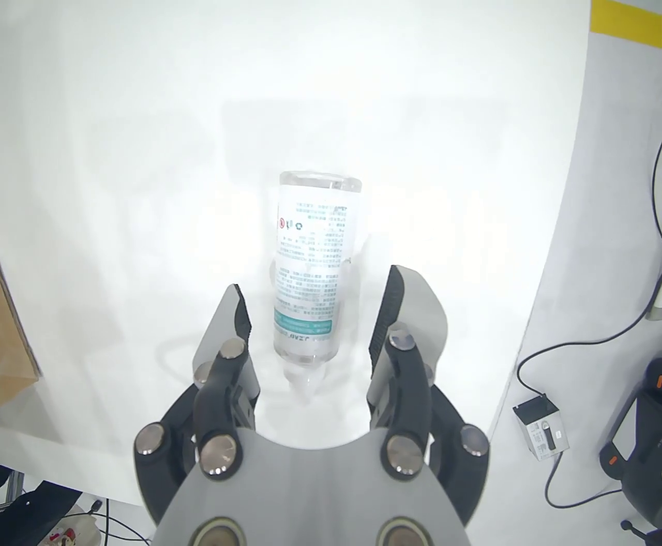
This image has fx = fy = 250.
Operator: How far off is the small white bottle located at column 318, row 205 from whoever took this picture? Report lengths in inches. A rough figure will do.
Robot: Approximately 4 inches
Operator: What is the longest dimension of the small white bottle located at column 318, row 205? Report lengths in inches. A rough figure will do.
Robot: Approximately 4 inches
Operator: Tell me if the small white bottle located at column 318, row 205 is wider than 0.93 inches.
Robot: Yes
